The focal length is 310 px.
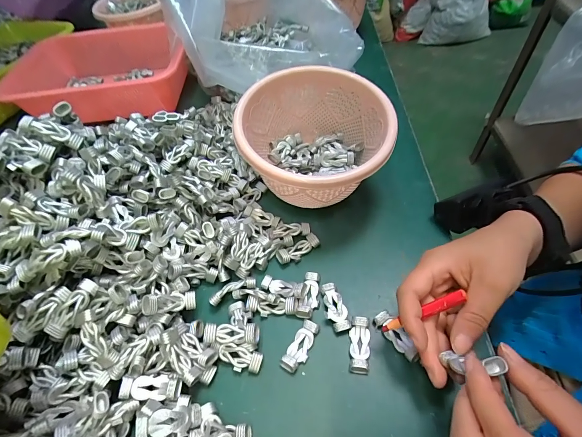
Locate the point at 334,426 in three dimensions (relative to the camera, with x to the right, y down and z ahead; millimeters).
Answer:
(31, 149, 226)

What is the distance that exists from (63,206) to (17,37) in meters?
0.58

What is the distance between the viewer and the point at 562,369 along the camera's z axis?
10.63 inches

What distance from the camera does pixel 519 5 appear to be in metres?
2.06

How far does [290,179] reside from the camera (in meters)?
0.26

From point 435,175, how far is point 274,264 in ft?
4.03

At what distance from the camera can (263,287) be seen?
28.9 centimetres

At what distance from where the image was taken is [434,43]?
2.18 m

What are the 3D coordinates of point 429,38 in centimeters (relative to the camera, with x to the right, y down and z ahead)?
(95.2, -123.9, 216.6)

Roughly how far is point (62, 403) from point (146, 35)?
1.856 feet

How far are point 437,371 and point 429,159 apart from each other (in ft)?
4.32

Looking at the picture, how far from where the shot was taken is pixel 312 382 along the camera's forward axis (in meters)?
0.24

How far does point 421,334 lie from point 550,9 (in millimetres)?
1164

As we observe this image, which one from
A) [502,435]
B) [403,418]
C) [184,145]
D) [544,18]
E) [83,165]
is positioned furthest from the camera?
[544,18]

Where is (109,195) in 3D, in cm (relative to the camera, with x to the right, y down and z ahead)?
(-16.9, -2.1, 29.3)

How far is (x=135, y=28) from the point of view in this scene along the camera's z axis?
0.54 meters

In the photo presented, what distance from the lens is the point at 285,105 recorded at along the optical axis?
13.80 inches

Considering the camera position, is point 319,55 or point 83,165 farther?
point 319,55

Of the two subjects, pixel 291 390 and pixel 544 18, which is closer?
pixel 291 390

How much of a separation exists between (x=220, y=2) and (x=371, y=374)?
0.46 meters

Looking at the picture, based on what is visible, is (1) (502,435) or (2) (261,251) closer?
(1) (502,435)

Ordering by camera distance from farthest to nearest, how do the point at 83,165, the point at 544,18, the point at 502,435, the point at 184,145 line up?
the point at 544,18
the point at 184,145
the point at 83,165
the point at 502,435

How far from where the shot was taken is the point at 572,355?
0.872 feet
